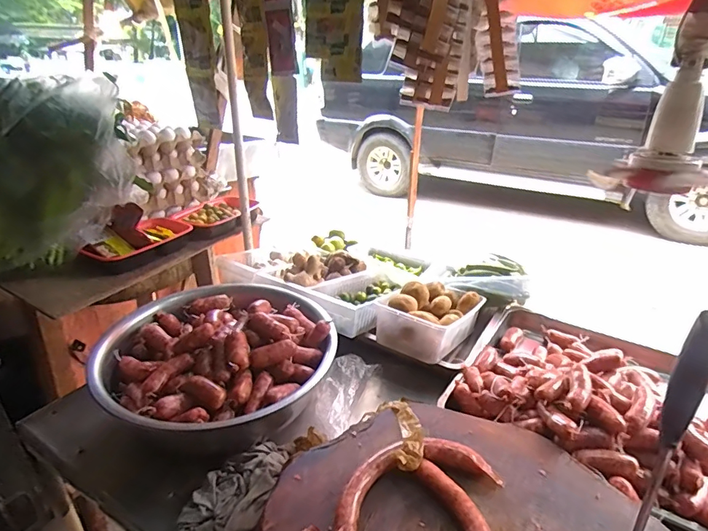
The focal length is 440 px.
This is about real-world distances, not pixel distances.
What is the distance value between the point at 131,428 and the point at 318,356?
0.315 metres

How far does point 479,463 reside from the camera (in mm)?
526

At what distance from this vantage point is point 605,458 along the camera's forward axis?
563 mm

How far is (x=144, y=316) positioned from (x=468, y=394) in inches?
22.51

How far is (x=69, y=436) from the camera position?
2.344ft

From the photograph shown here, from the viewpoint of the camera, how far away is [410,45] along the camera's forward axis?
70.4cm

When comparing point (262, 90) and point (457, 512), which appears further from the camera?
point (262, 90)

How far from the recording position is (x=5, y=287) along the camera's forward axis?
2.731ft

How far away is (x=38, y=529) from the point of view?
4.191ft

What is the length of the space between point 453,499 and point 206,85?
0.872 m

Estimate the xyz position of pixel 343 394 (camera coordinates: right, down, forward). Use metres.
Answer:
(-0.017, 0.205, 0.705)

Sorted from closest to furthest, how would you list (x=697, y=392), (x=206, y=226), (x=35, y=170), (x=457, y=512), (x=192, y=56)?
(x=697, y=392) → (x=457, y=512) → (x=35, y=170) → (x=192, y=56) → (x=206, y=226)

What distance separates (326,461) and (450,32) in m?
0.644

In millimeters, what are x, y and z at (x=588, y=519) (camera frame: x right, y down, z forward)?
(254, 276, 482)

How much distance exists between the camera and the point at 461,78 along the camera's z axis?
740 mm

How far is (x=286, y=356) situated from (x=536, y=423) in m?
0.369

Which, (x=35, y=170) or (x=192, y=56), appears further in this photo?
(x=192, y=56)

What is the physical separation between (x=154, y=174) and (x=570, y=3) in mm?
1404

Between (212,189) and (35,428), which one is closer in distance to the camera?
(35,428)

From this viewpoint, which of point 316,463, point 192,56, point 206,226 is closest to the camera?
point 316,463

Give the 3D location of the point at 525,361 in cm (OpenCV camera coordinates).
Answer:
(28.8, 16.1, 74.5)

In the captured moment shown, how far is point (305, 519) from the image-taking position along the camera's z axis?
482 mm

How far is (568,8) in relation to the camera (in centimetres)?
147.4
